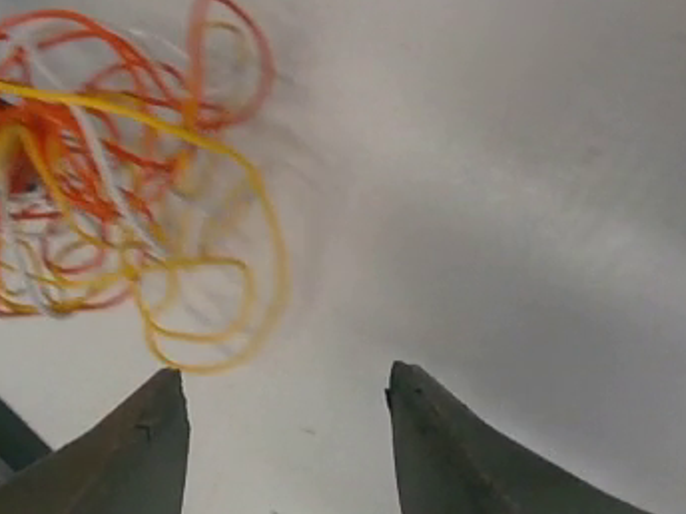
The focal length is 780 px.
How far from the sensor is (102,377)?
0.251 metres

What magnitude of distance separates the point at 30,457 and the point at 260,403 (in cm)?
9.9

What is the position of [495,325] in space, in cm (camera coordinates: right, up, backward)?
(3.8, -1.7, -19.8)

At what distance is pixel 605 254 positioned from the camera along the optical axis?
18.7cm

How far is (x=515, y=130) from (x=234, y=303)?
0.306ft

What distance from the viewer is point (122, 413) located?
116mm

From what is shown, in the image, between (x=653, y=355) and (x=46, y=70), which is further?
(x=46, y=70)

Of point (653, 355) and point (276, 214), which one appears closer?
point (653, 355)

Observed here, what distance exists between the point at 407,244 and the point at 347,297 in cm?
2.3

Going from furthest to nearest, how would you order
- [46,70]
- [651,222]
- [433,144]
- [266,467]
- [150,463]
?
[46,70] > [266,467] > [433,144] > [651,222] > [150,463]

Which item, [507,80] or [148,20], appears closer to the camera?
[507,80]

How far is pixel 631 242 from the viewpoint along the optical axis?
0.185 m

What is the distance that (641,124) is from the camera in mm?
183

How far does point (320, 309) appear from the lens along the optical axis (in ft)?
0.714

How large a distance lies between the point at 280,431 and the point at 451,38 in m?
0.118

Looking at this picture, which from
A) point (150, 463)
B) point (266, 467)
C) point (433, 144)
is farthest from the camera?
point (266, 467)

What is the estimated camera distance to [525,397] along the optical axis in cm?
19.5

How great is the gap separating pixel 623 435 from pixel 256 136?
0.410 ft

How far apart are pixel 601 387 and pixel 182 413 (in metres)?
0.105

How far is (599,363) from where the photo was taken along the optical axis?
18.8 centimetres

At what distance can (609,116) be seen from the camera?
186mm

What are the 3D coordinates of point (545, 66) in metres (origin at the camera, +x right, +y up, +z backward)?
(0.048, 0.045, -0.191)

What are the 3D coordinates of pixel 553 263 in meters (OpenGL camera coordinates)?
(0.051, -0.002, -0.192)
